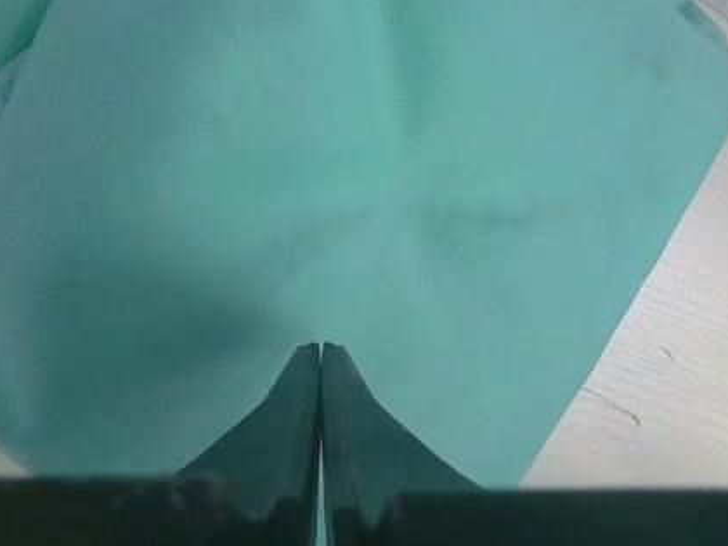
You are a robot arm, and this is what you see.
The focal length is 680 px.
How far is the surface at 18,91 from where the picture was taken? around 0.14 m
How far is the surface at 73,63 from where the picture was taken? around 0.14 m
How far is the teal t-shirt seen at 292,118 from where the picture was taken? around 0.15 m
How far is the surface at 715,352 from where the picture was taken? around 0.27 m
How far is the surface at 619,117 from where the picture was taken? around 0.19 m
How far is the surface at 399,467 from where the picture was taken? around 0.08 m
